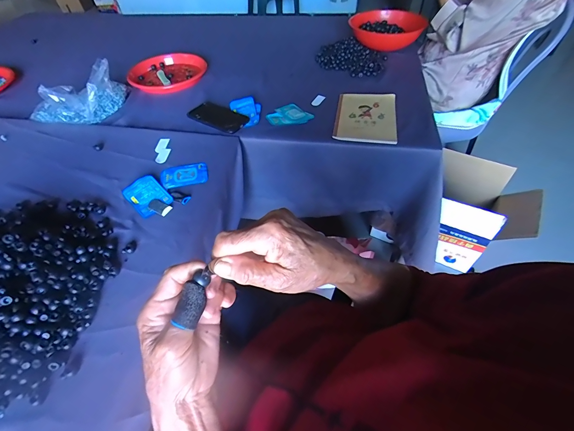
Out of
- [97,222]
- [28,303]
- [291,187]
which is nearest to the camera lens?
[28,303]

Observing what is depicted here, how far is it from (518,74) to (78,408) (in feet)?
7.550

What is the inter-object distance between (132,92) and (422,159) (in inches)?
32.15

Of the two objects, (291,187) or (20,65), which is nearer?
(291,187)

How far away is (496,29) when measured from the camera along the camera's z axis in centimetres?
84.7

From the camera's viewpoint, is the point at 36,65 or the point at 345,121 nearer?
the point at 345,121

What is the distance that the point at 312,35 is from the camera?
1.125 m

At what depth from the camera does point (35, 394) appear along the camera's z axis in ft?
1.213

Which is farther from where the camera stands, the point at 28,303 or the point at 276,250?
the point at 28,303

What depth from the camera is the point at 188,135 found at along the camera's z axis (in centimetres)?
71.9

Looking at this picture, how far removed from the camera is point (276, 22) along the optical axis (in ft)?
4.097

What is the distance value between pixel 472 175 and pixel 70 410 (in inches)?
47.33

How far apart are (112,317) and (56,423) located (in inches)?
5.10

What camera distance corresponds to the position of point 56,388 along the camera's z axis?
0.373 meters

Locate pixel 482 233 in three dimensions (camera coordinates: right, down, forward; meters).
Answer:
(0.585, 0.053, 0.893)

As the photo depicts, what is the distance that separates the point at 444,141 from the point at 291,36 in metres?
0.707

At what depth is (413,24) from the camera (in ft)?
3.159

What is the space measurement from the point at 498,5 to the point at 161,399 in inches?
42.70

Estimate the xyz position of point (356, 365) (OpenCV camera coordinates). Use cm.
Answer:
(6.1, 13.2, 26.2)

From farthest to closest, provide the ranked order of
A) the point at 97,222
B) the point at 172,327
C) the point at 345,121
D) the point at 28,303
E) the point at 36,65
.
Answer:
the point at 36,65 → the point at 345,121 → the point at 97,222 → the point at 28,303 → the point at 172,327

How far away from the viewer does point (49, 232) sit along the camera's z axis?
1.598 feet

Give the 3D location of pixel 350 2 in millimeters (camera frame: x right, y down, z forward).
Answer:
(501, -1686, 2368)

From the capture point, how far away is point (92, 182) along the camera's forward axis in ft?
2.043
